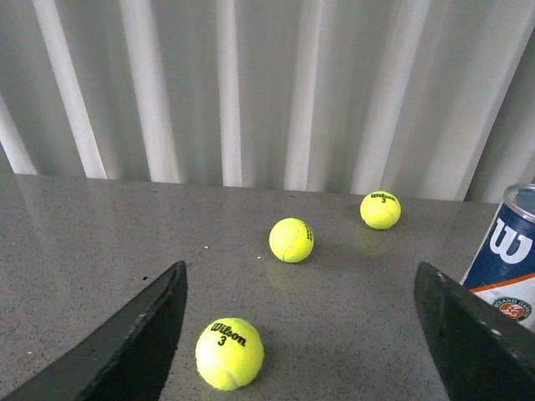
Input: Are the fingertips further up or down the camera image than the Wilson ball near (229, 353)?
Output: up
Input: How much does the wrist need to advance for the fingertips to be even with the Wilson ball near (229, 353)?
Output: 0.124 metres
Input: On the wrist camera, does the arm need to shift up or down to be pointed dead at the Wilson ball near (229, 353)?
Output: down
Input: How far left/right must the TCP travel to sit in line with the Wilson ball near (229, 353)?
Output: 0.044 metres left
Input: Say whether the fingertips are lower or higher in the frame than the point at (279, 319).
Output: higher
